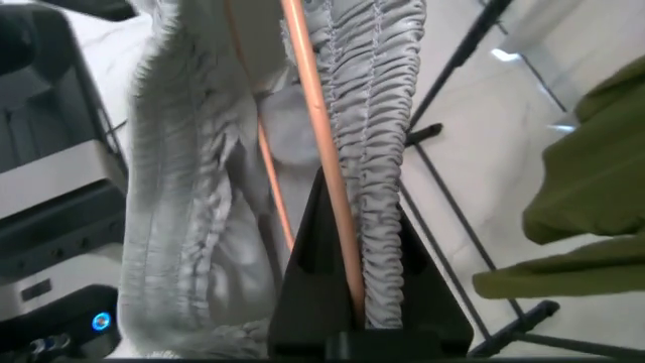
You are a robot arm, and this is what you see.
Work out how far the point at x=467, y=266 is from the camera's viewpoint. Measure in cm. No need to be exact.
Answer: 110 cm or so.
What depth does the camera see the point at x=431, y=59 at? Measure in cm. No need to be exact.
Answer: It's about 140 cm away.
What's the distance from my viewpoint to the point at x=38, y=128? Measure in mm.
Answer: The point at x=38, y=128 sits about 357 mm away.
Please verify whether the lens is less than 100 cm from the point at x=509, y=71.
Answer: no
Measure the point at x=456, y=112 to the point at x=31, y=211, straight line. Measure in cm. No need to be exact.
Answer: approx 134 cm
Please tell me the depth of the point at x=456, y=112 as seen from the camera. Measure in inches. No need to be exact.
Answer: Estimated at 52 in.
